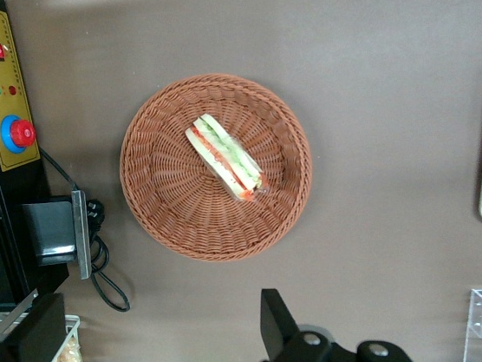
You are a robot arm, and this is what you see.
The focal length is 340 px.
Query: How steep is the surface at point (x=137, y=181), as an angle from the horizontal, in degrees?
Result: 57
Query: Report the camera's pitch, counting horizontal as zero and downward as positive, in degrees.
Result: 74
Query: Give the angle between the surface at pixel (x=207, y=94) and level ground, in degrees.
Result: 55
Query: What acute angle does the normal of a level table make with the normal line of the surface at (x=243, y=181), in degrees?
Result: 32
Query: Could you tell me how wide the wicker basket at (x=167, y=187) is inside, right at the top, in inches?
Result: 11
